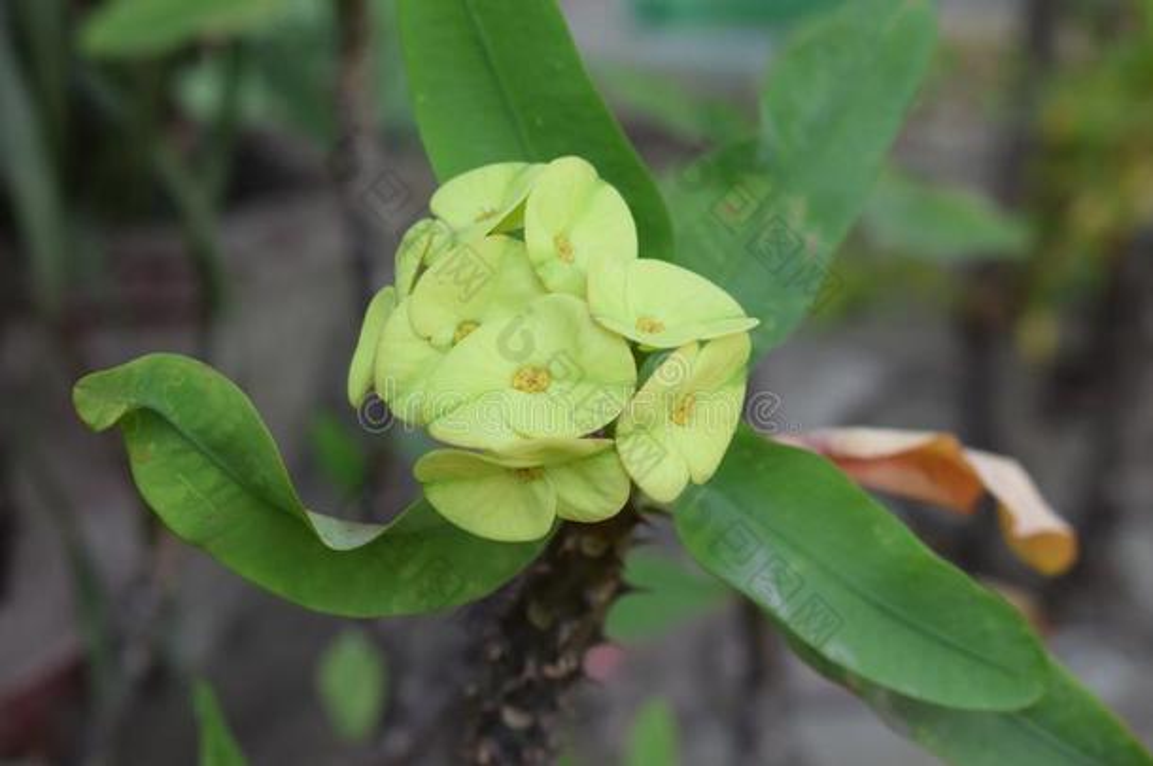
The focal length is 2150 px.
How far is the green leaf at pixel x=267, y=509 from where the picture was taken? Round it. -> 15 in
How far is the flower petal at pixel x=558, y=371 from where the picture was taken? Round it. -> 14 in
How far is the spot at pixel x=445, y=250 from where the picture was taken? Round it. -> 14 in
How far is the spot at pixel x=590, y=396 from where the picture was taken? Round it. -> 14 in
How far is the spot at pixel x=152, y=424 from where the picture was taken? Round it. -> 14 in
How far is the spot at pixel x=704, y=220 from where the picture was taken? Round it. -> 17 in
